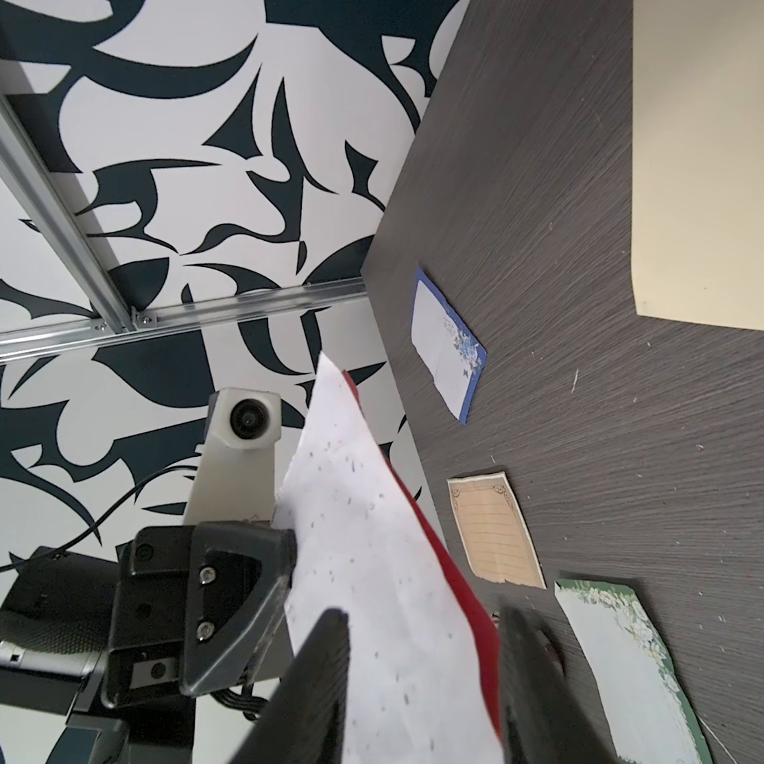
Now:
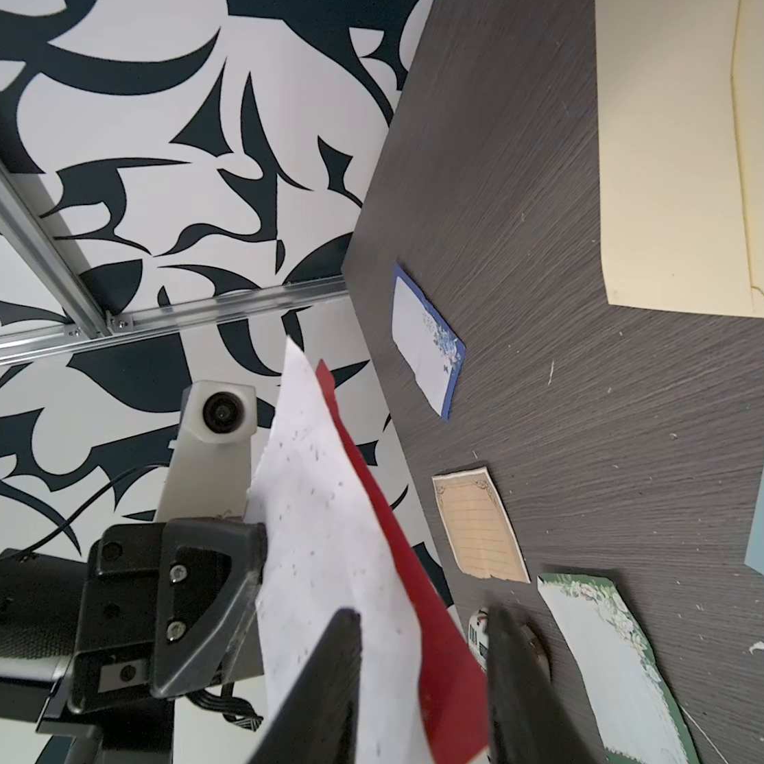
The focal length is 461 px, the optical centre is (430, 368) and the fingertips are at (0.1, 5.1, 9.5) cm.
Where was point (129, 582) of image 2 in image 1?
[160, 583]
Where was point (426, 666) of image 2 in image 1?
[482, 668]
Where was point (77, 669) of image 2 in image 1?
[110, 665]
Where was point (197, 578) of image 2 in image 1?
[226, 580]
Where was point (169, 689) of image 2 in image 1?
[198, 687]
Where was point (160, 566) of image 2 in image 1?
[190, 567]
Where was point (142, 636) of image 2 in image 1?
[172, 635]
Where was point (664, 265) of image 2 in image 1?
[697, 279]
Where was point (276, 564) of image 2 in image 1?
[308, 570]
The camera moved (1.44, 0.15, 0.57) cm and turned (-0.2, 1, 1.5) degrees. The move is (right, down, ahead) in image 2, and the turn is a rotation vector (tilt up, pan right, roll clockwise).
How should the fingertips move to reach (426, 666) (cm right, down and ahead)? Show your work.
Same point in image 1: (482, 668)
Lens distortion: small
Without the rotation = (482, 668) rotated by (0.2, -1, -1.5) degrees = (482, 664)
Parallax in x = 482 - 426 = 56 px
Pixels from centre = 482 - 430 = 52 px
Depth = (focal length × move right - pixels from centre × move ahead) / parallax = (461 × 1.44 - 52 × 0.57) / 56 = (663.84 - 29.64) / 56 = 634.2 / 56 = 11.3 cm
Right of the camera ≈ -0.1 cm
Down from the camera ≈ 6.8 cm
From the fingertips = (right, down, depth) - fingertips = (-0.1, 6.8, 11.3) - (0.1, 5.1, 9.5) = (-0.2, 1.7, 1.8) cm
Between the fingers? no
